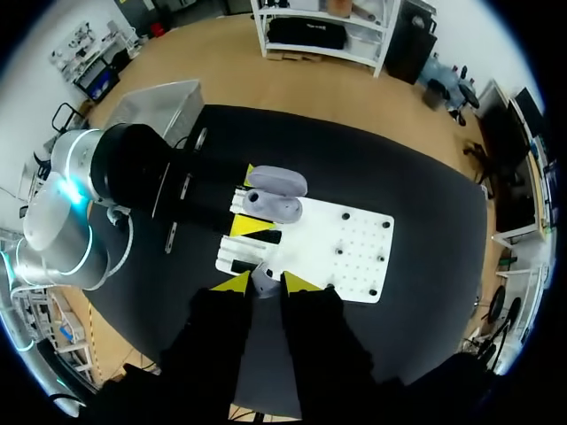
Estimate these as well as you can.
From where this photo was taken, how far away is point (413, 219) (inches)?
Maybe 11.6 inches.
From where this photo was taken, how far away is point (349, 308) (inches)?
Maybe 10.8 inches.
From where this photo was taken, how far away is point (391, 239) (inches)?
Maybe 11.3 inches.
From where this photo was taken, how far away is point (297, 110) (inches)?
Maybe 49.7 inches.
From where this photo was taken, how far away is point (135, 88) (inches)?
Maybe 65.3 inches.
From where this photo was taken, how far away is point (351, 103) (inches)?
Maybe 48.7 inches.
